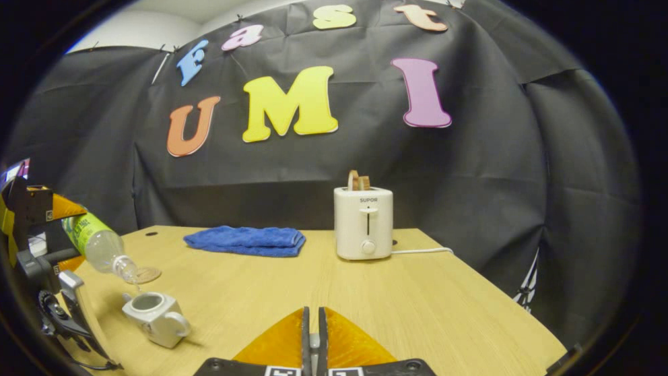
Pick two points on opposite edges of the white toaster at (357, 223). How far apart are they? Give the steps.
True size ≈ 12.4 cm
Edge pixels: (335, 223), (392, 223)
Size in the image = 392 - 335 = 57 px
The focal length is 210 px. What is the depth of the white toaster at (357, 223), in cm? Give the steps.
Distance from the camera = focal length × true size / size in the image = 210 × 12.4 / 57 = 45.7 cm
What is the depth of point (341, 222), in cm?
45.4
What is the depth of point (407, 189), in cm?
62.2
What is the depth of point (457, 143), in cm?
52.4
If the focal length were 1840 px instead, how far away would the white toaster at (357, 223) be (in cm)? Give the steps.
Distance from the camera = focal length × true size / size in the image = 1840 × 12.4 / 57 = 400.3 cm
